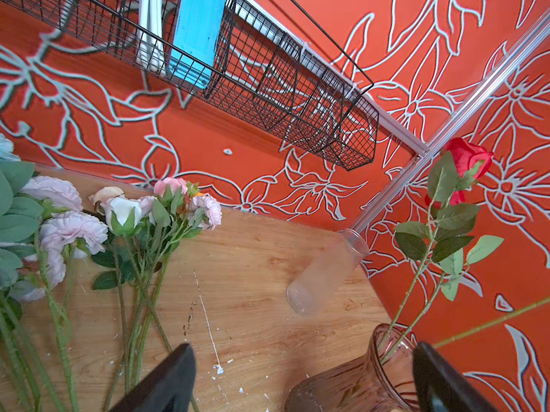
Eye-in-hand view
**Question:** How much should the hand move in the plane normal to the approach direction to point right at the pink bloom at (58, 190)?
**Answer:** The gripper should go 34.0 centimetres left and 4.2 centimetres down.

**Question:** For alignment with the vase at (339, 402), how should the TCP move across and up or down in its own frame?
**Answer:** The sideways and vertical offset from the gripper's axis to the vase at (339, 402) is 5.1 centimetres right and 26.6 centimetres down.

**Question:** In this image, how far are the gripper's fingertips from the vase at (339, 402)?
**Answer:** 29.8 centimetres in a straight line.

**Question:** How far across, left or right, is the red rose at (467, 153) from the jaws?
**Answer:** Should be 21.2 centimetres right.

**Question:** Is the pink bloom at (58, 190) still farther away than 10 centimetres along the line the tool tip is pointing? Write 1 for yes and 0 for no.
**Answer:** 1

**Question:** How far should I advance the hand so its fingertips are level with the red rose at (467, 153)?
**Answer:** It's 24.7 centimetres.

